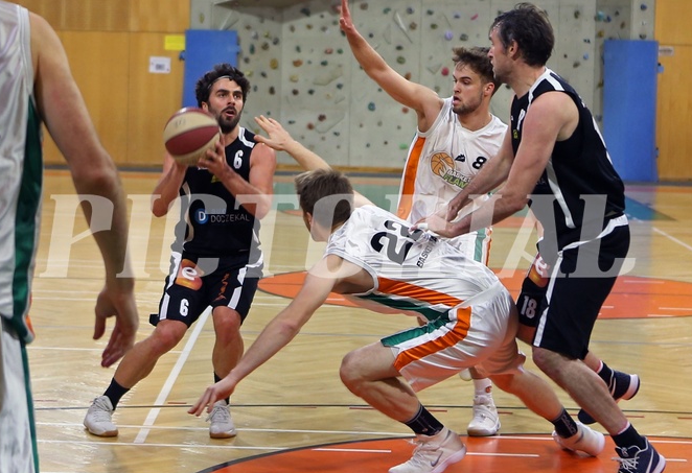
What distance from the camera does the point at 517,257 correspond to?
72.1ft

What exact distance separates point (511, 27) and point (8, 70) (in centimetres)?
485

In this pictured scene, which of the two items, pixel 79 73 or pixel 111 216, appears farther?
pixel 79 73

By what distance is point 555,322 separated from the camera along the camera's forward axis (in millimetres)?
8337

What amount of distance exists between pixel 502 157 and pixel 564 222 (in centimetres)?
95

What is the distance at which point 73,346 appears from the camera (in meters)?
13.1

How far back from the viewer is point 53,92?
4.24 metres

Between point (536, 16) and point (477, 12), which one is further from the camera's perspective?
point (477, 12)

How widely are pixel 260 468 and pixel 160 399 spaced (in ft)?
7.45

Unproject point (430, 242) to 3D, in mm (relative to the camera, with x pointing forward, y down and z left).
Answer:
(8993, 28, -369)

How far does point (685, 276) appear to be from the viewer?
1954 cm

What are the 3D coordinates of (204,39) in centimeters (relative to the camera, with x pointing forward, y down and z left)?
(3984, -384, 275)

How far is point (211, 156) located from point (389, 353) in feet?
3.77

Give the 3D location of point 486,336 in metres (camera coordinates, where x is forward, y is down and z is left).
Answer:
(8.67, 0.42, -0.60)

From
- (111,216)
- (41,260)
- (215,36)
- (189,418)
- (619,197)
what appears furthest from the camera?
(215,36)

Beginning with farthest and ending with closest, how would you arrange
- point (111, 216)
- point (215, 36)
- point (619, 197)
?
point (215, 36), point (619, 197), point (111, 216)

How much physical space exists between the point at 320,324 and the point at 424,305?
619 centimetres

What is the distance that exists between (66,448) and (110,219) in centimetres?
496

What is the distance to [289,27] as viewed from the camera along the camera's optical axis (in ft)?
136

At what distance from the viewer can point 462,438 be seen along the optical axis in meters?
9.78

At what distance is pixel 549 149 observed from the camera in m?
8.30

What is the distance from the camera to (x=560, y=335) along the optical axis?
8306mm

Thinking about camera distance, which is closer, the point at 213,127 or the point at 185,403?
the point at 213,127
